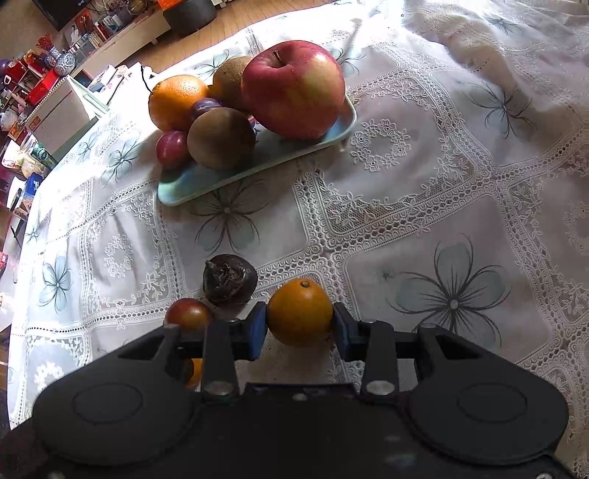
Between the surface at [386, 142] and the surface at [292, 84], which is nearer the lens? surface at [292, 84]
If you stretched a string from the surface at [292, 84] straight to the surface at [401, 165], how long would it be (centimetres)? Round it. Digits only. 9
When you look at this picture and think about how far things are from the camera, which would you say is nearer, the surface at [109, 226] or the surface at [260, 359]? surface at [260, 359]
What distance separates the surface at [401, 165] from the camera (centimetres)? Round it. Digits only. 18
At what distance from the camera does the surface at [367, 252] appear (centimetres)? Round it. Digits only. 18
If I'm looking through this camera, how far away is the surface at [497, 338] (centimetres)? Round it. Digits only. 12
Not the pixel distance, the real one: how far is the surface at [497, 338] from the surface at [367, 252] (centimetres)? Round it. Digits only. 10
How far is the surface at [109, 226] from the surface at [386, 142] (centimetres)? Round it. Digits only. 28
